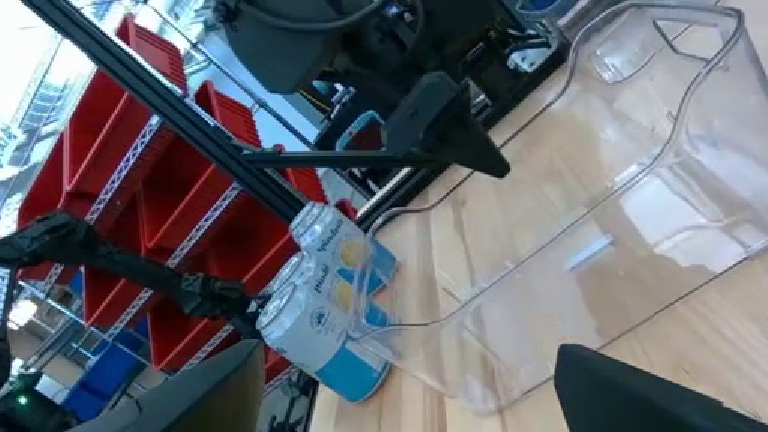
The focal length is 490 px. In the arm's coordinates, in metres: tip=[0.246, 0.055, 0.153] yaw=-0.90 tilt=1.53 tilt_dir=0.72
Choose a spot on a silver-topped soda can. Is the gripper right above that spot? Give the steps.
Silver-topped soda can: pixel (302, 323)
Where the gripper would land: below the picture
Gap right in the picture ≈ -0.159 m
Gap up in the picture ≈ 0.277 m
Picture right, in the arm's axes = (cos(yaw), sin(yaw)) = (cos(-0.90), sin(-0.90)) = (0.622, -0.783)
Picture up, in the arm's axes = (-sin(yaw), cos(yaw)) = (0.783, 0.622)
Move = gap right × picture right + gap up × picture up = -0.159 × (0.622, -0.783) + 0.277 × (0.783, 0.622) = (0.118, 0.297) m
Target = tip + move = (0.246, 0.055) + (0.118, 0.297) = (0.364, 0.352) m
Length of the move = √(0.118² + 0.297²) = 0.320 m
Lined up (within 0.02 m)? 0.320 ≥ 0.02, so no
